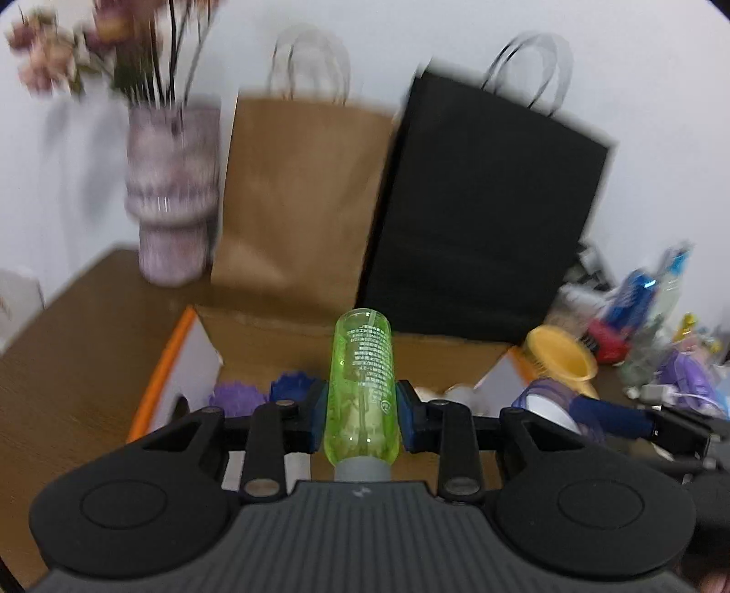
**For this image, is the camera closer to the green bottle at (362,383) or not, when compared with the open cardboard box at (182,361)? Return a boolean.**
True

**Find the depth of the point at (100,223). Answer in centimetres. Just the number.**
47.5

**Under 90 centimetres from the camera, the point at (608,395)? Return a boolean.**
True

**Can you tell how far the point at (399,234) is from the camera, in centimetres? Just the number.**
37.9

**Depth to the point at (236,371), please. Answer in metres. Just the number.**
0.316

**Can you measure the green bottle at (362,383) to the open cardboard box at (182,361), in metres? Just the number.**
0.176

